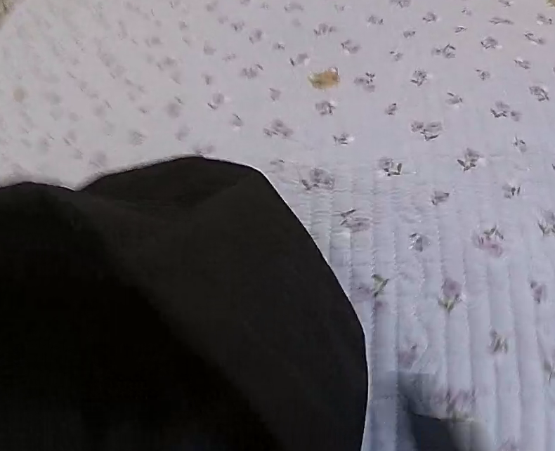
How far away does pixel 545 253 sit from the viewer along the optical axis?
20.9 cm

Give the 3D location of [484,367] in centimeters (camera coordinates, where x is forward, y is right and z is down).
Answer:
(18.6, 10.1, 6.8)

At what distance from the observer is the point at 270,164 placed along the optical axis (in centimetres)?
29.8

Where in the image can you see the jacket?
[149,338]

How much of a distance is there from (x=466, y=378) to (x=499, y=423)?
0.092 ft

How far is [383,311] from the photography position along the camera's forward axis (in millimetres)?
217

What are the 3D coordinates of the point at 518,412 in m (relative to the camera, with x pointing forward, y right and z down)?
(0.168, 0.114, 0.086)

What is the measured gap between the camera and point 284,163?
0.971 ft

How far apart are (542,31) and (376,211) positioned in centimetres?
26.3

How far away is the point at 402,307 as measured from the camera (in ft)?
0.708

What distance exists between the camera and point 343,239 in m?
0.248

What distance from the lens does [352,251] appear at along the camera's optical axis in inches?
9.55

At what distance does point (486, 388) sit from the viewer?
7.06 inches
